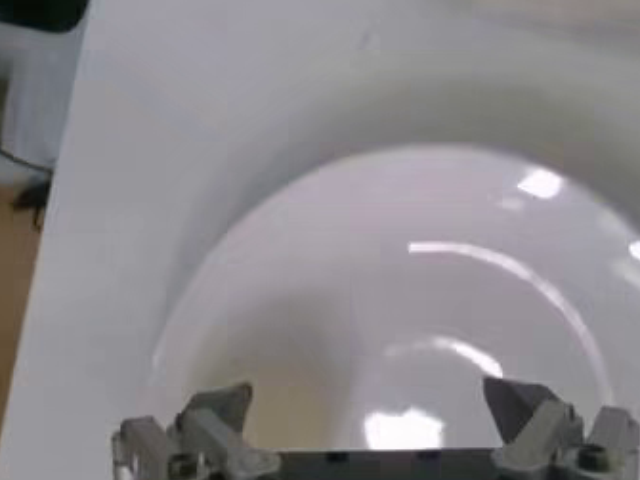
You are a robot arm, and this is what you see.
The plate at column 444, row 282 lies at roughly 14.0in from the camera.
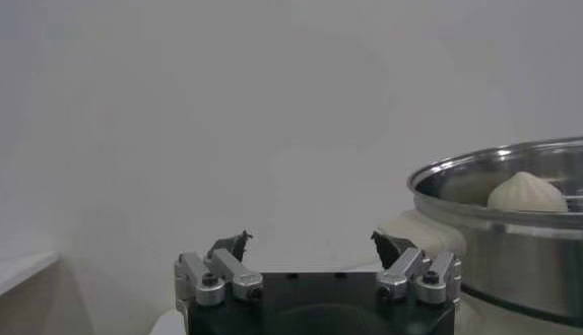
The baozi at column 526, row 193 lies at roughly 14.2in from the camera.
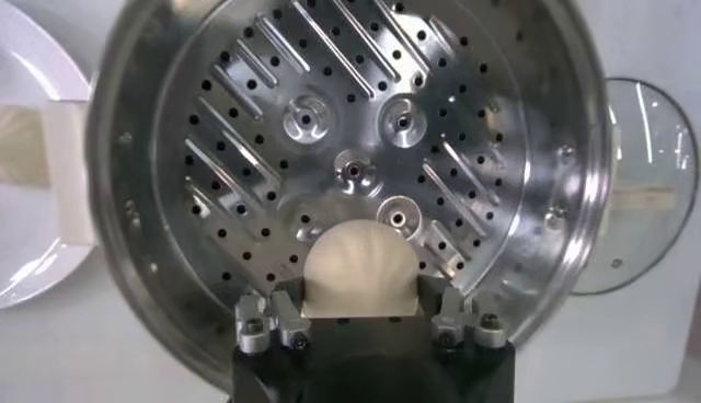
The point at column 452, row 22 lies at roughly 10.4in from the camera.
